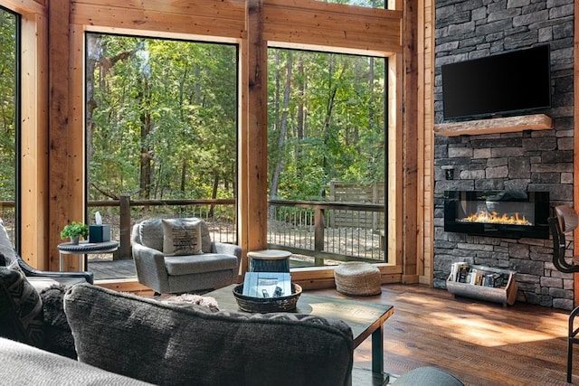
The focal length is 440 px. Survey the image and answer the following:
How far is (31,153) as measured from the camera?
4320 mm

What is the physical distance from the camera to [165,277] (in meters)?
4.13

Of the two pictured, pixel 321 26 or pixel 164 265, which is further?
pixel 321 26

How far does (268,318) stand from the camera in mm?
816

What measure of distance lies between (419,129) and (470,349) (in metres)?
2.93

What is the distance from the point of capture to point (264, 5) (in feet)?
16.6

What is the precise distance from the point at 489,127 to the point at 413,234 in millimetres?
1590

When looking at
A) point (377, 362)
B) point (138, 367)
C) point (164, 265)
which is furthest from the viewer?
point (164, 265)

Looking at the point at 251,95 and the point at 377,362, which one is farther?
the point at 251,95

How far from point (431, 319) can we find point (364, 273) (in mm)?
1004

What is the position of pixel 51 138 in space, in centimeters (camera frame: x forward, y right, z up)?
(446, -239, 54)

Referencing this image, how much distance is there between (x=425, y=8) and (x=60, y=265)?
4.93 meters

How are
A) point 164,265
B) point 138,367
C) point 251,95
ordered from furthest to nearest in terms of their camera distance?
point 251,95, point 164,265, point 138,367

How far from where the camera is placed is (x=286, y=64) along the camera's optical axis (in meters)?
5.43

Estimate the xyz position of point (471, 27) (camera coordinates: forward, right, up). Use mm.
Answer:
(5004, 2050, 1862)

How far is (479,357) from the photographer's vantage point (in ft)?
10.2

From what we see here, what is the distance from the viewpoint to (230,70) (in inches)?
203

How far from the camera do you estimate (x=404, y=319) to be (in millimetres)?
3975

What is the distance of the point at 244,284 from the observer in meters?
2.48

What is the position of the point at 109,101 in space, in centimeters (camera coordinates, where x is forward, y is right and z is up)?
(482, -196, 99)

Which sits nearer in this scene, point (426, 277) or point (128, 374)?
point (128, 374)

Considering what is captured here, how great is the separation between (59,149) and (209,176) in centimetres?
157

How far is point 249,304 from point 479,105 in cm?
373
